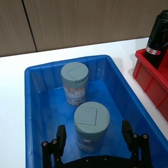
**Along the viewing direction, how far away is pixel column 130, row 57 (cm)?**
Roughly 41.6 cm.

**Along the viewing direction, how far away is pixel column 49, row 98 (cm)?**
Roughly 29.6 cm.

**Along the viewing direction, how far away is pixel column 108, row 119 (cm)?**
Roughly 17.8 cm.

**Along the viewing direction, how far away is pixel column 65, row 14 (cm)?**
Roughly 36.5 cm.

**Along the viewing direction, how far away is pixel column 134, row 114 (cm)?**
Roughly 22.5 cm.

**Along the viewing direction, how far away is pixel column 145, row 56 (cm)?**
Roughly 29.2 cm.

